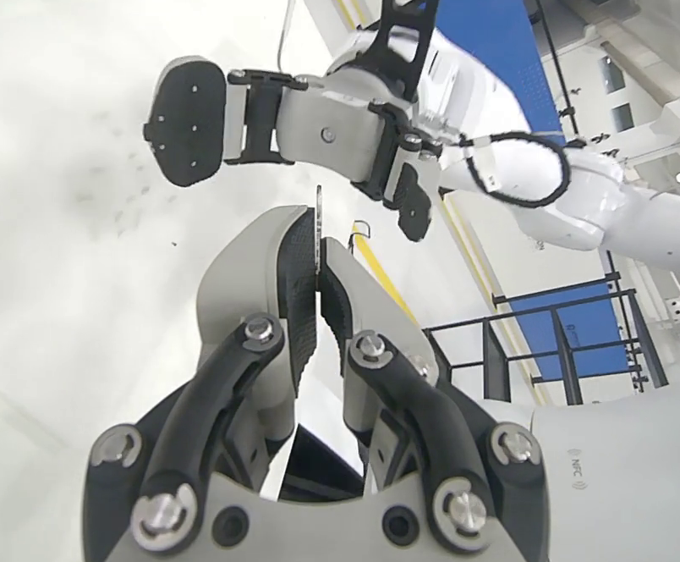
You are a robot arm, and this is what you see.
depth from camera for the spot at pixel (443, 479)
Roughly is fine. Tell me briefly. About 3 inches.
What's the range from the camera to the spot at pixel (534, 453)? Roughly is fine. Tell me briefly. Its depth is about 3 inches.
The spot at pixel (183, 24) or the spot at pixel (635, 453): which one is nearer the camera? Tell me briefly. The spot at pixel (183, 24).
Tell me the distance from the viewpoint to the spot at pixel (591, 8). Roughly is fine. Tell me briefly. Looks like 209 inches.
